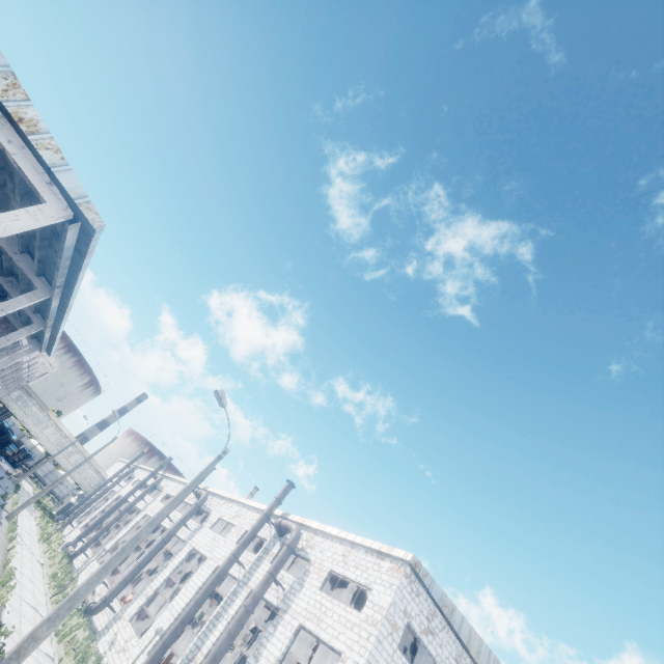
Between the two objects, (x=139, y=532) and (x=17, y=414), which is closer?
(x=139, y=532)

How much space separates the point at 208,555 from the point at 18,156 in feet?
82.2

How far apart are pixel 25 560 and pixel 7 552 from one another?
92.9 inches

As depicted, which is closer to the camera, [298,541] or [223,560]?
[298,541]

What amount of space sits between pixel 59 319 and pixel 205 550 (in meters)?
18.7

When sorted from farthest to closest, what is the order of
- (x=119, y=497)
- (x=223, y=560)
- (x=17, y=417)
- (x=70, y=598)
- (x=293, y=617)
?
(x=17, y=417), (x=119, y=497), (x=223, y=560), (x=293, y=617), (x=70, y=598)

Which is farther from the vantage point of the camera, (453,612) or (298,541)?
(298,541)

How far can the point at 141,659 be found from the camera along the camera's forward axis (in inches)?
721

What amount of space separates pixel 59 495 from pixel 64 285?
79.6m

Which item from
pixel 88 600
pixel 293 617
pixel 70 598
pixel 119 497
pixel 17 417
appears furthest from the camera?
pixel 17 417

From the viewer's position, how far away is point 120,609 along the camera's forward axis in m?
23.0

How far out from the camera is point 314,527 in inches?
776

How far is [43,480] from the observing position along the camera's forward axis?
64.1 metres

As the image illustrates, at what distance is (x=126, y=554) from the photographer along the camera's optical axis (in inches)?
451

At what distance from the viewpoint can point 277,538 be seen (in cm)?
2098

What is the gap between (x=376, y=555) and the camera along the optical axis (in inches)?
642

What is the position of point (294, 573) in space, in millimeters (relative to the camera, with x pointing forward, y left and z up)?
(30641, 3495, -22262)

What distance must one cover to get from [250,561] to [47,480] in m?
71.5

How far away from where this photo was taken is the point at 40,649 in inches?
561

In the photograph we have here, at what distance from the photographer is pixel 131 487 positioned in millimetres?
44531

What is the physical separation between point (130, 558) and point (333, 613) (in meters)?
25.0

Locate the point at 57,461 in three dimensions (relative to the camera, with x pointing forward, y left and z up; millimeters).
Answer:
(50844, 42026, -19781)

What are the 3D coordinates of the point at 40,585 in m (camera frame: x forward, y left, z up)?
(20.81, 18.24, -15.90)
